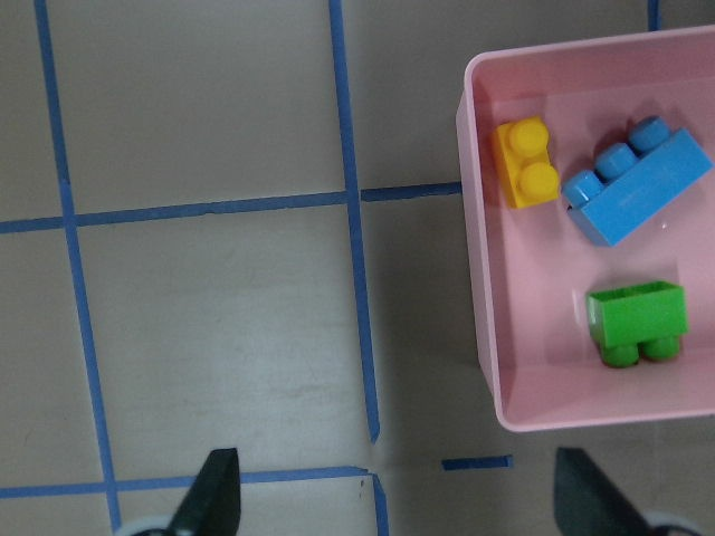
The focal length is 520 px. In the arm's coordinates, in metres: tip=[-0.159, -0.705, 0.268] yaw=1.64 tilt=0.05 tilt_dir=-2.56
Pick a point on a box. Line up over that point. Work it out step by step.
Box: at (480, 280)
Where the gripper would land: (386, 316)
Error right in the picture: about 0.064 m
Error up in the picture: about 0.036 m
Picture right, in the arm's axes = (cos(yaw), sin(yaw)) = (cos(1.64), sin(1.64)) = (-0.069, 0.998)
Picture up, in the arm's axes = (-sin(yaw), cos(yaw)) = (-0.998, -0.069)
Move = error right * picture right + error up * picture up = 0.064 * (-0.069, 0.998) + 0.036 * (-0.998, -0.069) = (-0.040, 0.061) m
Target = tip + move = (-0.159, -0.705) + (-0.040, 0.061) = (-0.199, -0.644) m
Length of the move = sqrt((-0.040)^2 + 0.061^2) = 0.073 m
Lined up to begin with (within 0.02 m)? 0.073 >= 0.02, so no
